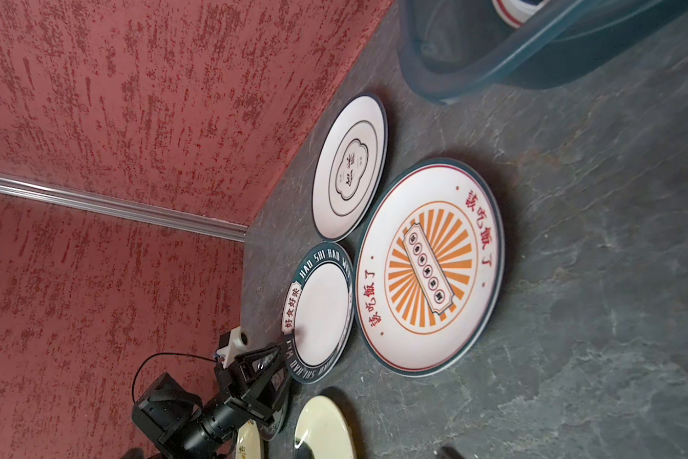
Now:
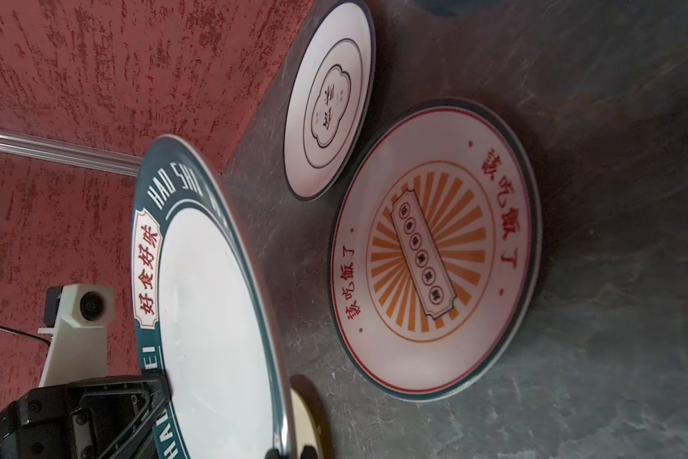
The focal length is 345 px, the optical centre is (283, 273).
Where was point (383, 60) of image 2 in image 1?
[395, 130]
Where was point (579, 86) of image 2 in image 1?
[530, 145]
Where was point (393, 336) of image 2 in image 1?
[408, 334]
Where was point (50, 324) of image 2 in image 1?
moved
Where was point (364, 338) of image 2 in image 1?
[385, 339]
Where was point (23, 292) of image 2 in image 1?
[70, 326]
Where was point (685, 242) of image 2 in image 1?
[598, 235]
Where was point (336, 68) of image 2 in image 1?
[356, 141]
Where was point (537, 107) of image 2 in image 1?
[505, 159]
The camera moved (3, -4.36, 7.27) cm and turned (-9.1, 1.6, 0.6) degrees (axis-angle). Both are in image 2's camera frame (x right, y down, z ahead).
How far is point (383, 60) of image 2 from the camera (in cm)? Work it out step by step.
Same point in image 1: (395, 130)
Lens distortion: small, but non-square pixels can throw off triangulation
Depth ≈ 29.7 cm
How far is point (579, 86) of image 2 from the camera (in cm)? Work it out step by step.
Same point in image 1: (530, 145)
Lens distortion: small, but non-square pixels can throw off triangulation
Depth ≈ 15.9 cm
